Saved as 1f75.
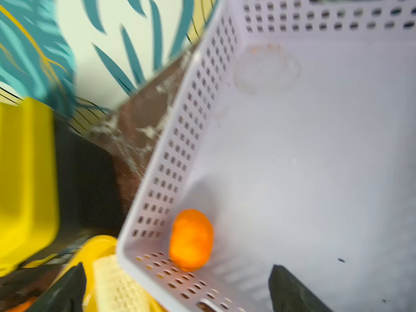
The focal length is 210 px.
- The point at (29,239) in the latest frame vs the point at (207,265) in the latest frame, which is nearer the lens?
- the point at (29,239) in the latest frame
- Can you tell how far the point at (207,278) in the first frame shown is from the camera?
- 241 mm
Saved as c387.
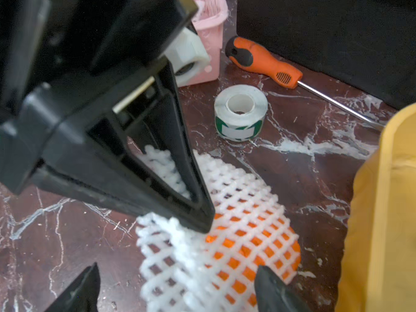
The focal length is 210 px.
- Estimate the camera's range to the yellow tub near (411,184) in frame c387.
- 206 mm
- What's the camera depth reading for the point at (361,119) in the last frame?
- 242 mm
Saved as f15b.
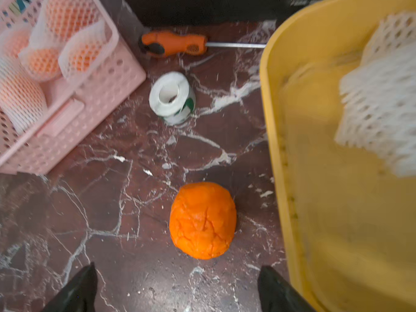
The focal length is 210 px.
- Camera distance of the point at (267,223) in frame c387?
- 129 mm
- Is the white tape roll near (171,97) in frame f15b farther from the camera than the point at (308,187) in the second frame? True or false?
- true
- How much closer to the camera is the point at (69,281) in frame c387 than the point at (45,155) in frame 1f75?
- 27 mm
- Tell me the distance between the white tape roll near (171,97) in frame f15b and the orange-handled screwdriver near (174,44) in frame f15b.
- 74 mm
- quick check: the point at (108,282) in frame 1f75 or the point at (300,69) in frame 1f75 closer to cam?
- the point at (108,282) in frame 1f75
